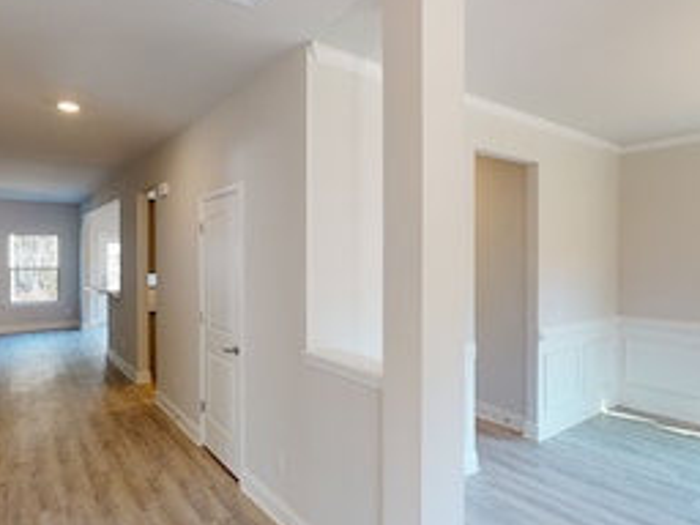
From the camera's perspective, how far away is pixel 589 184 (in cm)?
457

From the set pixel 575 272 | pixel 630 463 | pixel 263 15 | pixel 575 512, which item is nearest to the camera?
pixel 263 15

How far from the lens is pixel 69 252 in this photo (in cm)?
1144

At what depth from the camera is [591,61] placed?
9.30 feet

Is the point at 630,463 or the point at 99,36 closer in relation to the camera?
the point at 99,36

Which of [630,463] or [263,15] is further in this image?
[630,463]

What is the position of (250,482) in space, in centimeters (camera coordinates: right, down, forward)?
(-57, 136, 334)

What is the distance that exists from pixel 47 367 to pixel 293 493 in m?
5.93

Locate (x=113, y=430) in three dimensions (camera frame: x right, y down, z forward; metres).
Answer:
(-1.94, 1.43, 4.73)

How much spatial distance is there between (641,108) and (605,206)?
131 centimetres

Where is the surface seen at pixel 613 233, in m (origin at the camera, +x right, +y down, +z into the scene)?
(2.65, -0.29, 4.83)

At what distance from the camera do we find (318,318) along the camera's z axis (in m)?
2.76

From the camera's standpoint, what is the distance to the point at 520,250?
4.33 meters

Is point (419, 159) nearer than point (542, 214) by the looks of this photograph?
Yes

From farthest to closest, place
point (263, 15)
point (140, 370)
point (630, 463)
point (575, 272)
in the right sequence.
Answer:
point (140, 370), point (575, 272), point (630, 463), point (263, 15)

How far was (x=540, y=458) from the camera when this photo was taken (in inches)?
147

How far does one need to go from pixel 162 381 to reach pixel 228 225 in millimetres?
2412

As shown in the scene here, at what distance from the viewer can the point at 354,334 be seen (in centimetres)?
292

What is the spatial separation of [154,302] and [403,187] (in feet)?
15.6

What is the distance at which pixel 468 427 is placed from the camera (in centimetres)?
351

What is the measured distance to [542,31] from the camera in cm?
250

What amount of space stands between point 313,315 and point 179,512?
149cm

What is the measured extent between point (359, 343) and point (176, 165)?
280 centimetres
